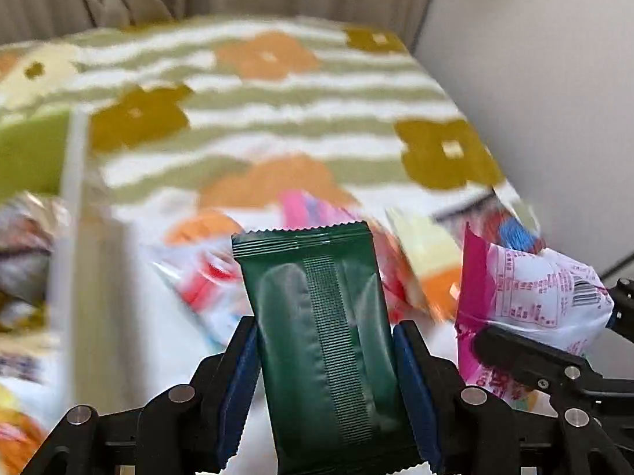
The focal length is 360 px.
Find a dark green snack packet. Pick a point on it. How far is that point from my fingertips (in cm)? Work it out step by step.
Where the fingertips would meet: pixel (327, 333), depth: about 13.1 cm
Dark green snack packet: pixel (323, 347), depth: about 11.1 cm
Forward = object depth - fingertip depth = 11.1 - 13.1 = -2.0 cm
Right of the fingertips: about -0.1 cm
Down from the fingertips: about 0.0 cm
Distance = sqrt(forward^2 + right^2 + down^2) = sqrt((-2.0)^2 + (-0.1)^2 + 0.0^2) = 2.0 cm
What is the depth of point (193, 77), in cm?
79.5
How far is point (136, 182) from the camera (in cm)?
58.2
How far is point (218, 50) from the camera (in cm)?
87.9
